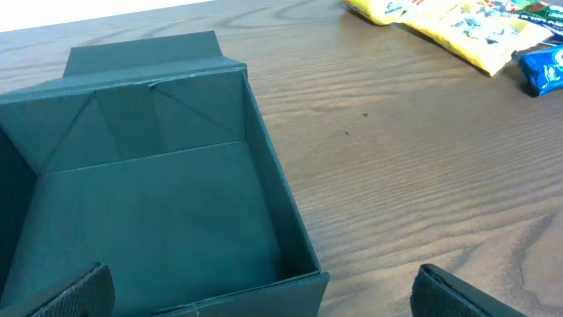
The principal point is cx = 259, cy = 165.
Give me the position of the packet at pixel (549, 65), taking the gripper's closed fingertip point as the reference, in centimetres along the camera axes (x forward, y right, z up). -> (26.1, 32.0, 14.3)
